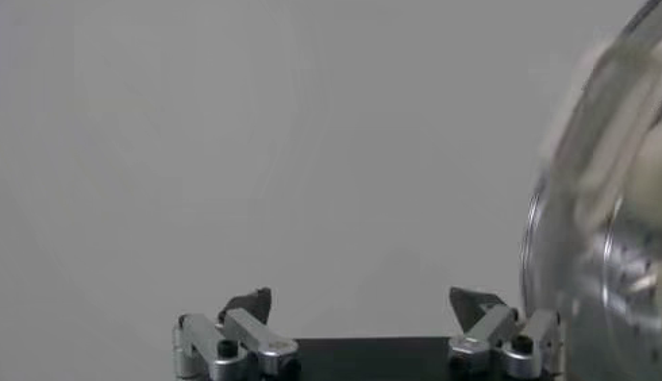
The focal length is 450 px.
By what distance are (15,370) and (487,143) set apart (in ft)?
2.153

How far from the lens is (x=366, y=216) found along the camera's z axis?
0.516 metres

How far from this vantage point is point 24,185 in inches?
22.12

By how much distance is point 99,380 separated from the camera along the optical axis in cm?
56.5

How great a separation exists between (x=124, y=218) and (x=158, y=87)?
0.166 m

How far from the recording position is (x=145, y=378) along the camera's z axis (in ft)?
1.833

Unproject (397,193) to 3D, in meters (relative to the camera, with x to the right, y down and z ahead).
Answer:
(0.077, 0.004, 0.511)

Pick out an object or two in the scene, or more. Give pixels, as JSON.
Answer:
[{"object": "lid", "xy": [577, 250]}]

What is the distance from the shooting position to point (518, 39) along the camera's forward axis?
19.42 inches

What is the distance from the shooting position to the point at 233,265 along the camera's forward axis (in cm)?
53.8

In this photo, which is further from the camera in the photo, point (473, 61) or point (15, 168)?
point (15, 168)

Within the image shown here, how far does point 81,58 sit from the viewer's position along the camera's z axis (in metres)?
0.550

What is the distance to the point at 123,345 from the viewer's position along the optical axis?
55.9cm

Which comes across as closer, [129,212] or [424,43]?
[424,43]

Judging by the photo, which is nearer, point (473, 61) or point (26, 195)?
point (473, 61)

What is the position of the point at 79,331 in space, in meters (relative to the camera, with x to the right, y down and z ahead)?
(-0.321, 0.180, 0.565)

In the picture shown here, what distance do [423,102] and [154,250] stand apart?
36.9 cm

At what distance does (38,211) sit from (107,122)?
0.478 feet
